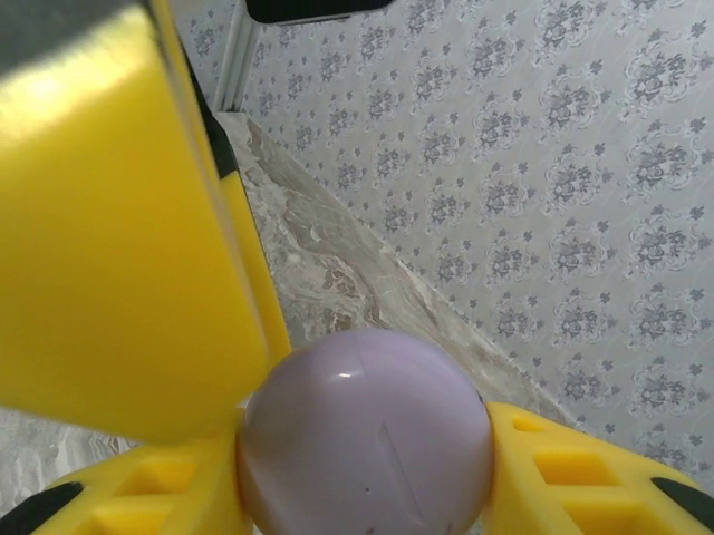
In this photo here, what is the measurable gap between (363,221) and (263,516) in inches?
26.14

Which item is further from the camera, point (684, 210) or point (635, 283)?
point (635, 283)

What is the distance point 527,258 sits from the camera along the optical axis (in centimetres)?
56.8

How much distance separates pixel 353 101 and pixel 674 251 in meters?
0.48

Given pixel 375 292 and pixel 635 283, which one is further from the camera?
pixel 375 292

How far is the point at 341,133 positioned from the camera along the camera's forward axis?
0.71m

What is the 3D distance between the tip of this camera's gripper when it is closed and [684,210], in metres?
0.50

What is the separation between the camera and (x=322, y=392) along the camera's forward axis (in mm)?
72

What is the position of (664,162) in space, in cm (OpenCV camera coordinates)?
(32.1, -11.1, 45.2)

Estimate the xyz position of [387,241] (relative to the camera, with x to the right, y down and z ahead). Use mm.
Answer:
(47, -43, 701)

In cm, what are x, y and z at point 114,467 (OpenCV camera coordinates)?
(-3.9, 3.2, 6.8)

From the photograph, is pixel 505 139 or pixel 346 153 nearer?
pixel 505 139

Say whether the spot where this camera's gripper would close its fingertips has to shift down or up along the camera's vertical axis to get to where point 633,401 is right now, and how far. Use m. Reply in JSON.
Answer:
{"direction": "down", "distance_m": 0.128}

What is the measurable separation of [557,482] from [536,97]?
0.54 meters

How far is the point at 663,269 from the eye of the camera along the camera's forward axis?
0.47 meters

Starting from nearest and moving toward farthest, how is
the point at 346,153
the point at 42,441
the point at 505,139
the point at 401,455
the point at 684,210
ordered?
1. the point at 401,455
2. the point at 42,441
3. the point at 684,210
4. the point at 505,139
5. the point at 346,153

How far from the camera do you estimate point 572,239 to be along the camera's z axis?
1.728 ft

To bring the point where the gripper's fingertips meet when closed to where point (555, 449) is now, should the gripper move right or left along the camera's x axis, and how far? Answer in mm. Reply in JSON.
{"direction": "right", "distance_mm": 31}

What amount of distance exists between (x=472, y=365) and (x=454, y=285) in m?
0.13

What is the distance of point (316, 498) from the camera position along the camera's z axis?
71 millimetres

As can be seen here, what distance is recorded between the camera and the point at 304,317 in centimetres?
50.0

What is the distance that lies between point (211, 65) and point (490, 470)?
87.7cm

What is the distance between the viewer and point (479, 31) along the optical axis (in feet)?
1.77

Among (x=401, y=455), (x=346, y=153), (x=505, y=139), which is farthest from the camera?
(x=346, y=153)

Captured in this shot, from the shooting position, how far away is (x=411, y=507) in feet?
0.24

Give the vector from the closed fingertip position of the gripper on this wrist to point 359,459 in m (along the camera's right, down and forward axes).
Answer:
(-0.001, -0.004, -0.022)

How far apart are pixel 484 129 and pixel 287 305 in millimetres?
337
